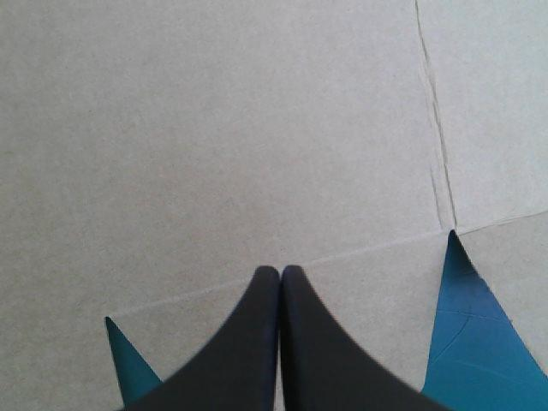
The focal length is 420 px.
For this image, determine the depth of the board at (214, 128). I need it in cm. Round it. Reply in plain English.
It's 21 centimeters away.

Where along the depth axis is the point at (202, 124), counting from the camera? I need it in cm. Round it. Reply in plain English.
Estimated at 21 centimeters.

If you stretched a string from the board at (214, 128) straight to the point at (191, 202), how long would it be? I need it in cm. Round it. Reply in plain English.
4 centimeters

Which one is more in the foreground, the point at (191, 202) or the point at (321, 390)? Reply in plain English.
It looks like the point at (321, 390) is nearer.

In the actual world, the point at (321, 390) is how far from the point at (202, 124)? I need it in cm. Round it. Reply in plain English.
~16 centimeters

